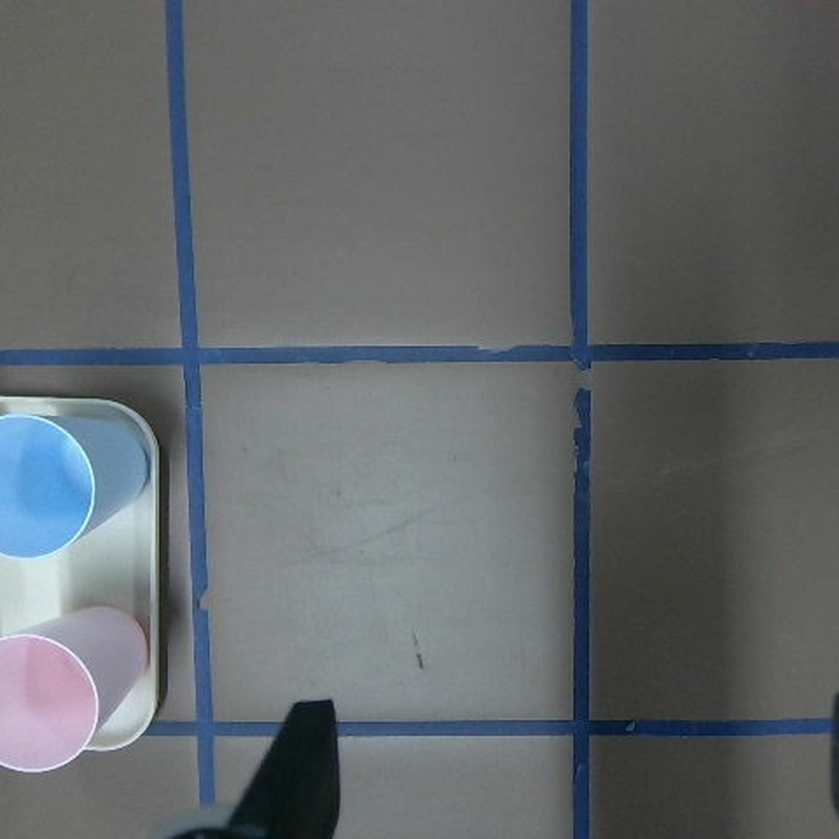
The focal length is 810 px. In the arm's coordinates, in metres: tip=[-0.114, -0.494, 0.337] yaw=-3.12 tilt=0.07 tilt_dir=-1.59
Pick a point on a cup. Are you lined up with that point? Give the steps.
Cup: pixel (41, 689)
Where the gripper would land: (540, 489)
Offset right in the picture ≈ -0.298 m
Offset up in the picture ≈ -0.109 m
Picture right, in the arm's axes = (cos(yaw), sin(yaw)) = (cos(-3.12), sin(-3.12)) = (-1.000, -0.022)
Picture up, in the arm's axes = (-sin(yaw), cos(yaw)) = (0.022, -1.000)
Move = offset right * picture right + offset up * picture up = -0.298 * (-1.000, -0.022) + (-0.109) * (0.022, -1.000) = (0.296, 0.116) m
Target = tip + move = (-0.114, -0.494) + (0.296, 0.116) = (0.182, -0.378) m
Length of the move = sqrt(0.296^2 + 0.116^2) = 0.318 m
Lined up (within 0.02 m)? 0.318 >= 0.02, so no
